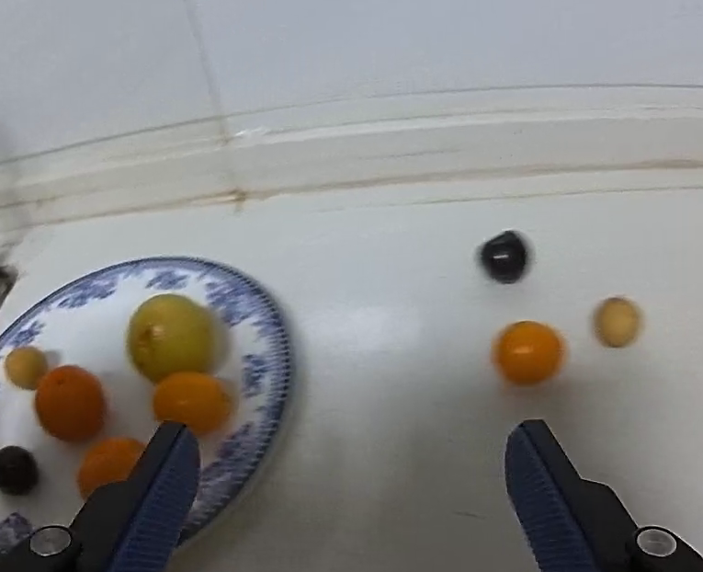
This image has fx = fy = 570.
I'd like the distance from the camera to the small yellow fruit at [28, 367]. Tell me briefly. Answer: The small yellow fruit at [28, 367] is at a depth of 0.299 meters.
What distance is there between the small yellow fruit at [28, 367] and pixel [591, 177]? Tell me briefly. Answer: The straight-line distance between the small yellow fruit at [28, 367] and pixel [591, 177] is 0.401 meters.
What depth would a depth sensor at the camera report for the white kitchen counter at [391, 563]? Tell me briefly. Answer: From the lens, the white kitchen counter at [391, 563] is about 0.213 meters away.
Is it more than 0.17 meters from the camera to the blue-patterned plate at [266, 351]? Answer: Yes.
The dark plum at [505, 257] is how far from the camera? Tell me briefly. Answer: The depth of the dark plum at [505, 257] is 0.307 meters.
